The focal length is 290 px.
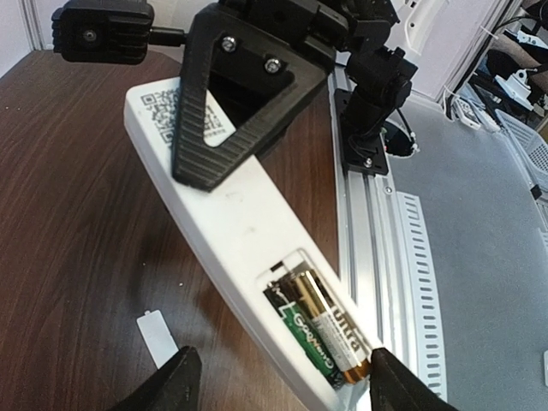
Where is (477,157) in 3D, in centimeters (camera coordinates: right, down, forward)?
(40.2, -11.7, 49.0)

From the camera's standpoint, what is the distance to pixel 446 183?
41.5 cm

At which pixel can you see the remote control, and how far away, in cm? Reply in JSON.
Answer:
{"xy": [231, 214], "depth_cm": 9.5}

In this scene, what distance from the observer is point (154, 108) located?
0.10m

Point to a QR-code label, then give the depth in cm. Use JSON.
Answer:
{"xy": [163, 110], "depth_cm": 9.6}

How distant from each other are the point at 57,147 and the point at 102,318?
25.2cm

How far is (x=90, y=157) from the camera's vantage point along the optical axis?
0.31 metres

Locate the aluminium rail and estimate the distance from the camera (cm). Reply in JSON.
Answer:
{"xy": [377, 257], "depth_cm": 31.4}

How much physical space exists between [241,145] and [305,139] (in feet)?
1.03

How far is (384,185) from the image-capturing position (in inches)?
14.88

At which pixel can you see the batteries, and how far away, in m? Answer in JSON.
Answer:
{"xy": [321, 330], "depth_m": 0.093}

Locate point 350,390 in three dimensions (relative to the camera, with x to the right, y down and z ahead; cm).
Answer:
(2.5, 6.3, 8.8)

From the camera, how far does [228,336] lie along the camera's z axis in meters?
0.24

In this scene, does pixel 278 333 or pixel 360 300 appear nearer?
pixel 278 333

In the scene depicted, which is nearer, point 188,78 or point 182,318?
point 188,78

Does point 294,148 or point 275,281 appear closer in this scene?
point 275,281

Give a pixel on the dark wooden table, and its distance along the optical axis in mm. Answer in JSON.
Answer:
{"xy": [68, 214], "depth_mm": 263}

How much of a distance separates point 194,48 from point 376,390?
0.468 ft

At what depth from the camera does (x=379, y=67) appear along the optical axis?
31.5cm

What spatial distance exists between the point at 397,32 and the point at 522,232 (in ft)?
1.35

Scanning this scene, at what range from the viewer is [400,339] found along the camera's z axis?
26.3 cm

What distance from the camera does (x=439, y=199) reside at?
1.274 ft
